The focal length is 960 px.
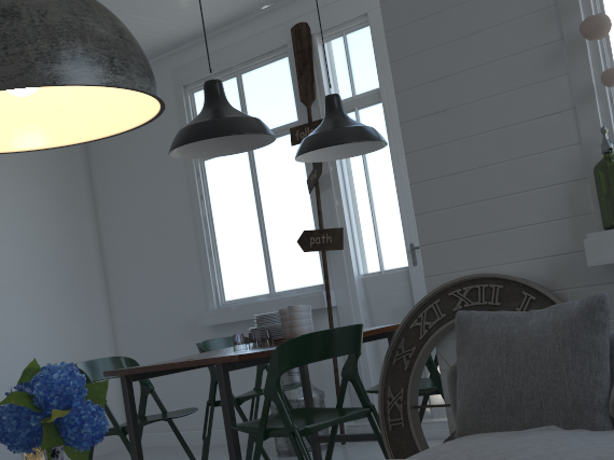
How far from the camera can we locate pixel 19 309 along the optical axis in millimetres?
8828

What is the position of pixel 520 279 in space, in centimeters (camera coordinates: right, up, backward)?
(91, -21, -412)

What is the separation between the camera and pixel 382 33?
7.43m

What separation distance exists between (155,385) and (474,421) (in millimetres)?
6087

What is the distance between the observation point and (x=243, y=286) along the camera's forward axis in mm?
8544

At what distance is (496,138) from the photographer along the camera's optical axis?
4272 millimetres

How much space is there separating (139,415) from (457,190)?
2.93 metres

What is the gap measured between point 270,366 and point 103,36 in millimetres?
2679

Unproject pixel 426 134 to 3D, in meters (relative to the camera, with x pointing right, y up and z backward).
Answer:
(0.55, 0.45, -4.50)

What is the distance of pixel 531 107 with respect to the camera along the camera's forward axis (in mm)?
4163

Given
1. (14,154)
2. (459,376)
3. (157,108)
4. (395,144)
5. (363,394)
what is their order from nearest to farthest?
1. (157,108)
2. (459,376)
3. (363,394)
4. (395,144)
5. (14,154)

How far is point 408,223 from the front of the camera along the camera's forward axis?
289 inches

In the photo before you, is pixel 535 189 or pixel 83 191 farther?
pixel 83 191

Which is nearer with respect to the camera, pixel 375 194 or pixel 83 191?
pixel 375 194

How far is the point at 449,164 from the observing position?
14.5 feet

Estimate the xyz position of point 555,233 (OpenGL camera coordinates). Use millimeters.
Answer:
(1057, -15, -4112)

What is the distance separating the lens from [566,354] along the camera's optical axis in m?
3.42

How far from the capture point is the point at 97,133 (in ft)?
7.68

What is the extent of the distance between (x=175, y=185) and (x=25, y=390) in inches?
280

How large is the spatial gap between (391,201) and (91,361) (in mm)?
2736

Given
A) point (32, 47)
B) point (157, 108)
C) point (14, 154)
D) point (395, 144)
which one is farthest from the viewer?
point (14, 154)

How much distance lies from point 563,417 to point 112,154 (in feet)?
22.7

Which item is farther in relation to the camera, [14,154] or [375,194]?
[14,154]
